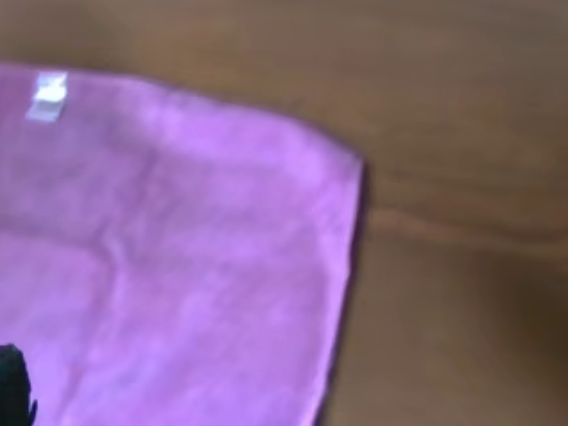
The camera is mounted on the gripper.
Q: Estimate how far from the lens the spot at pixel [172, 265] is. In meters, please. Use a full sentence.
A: Seen from the camera, the spot at pixel [172, 265] lies at a depth of 0.380 m.
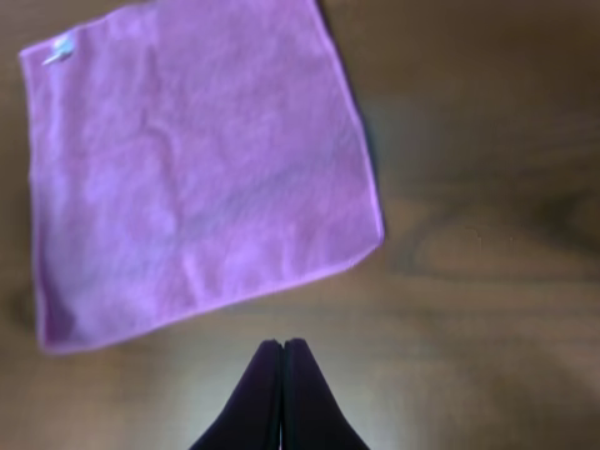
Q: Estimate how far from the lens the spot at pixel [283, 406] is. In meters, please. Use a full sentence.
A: Seen from the camera, the spot at pixel [283, 406] lies at a depth of 0.074 m.
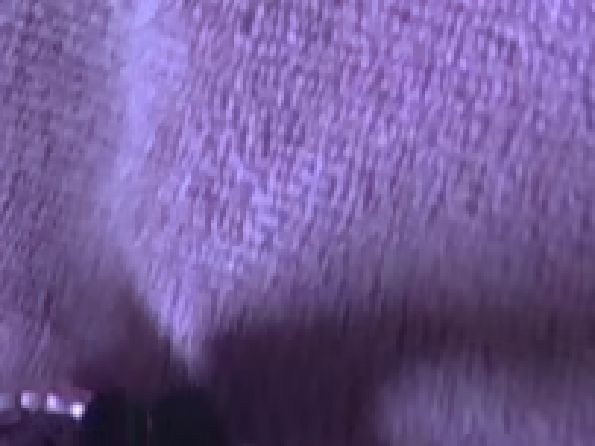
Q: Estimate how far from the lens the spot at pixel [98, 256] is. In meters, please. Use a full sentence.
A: Seen from the camera, the spot at pixel [98, 256] lies at a depth of 0.107 m.
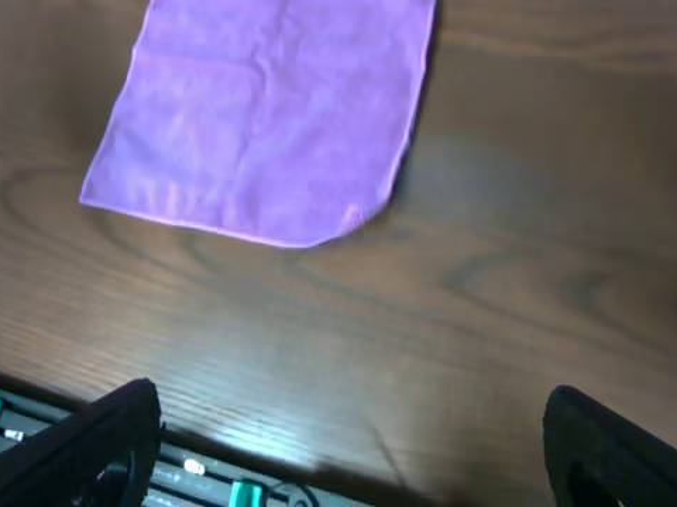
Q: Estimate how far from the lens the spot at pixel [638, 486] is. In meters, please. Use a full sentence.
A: Seen from the camera, the spot at pixel [638, 486] lies at a depth of 0.065 m.
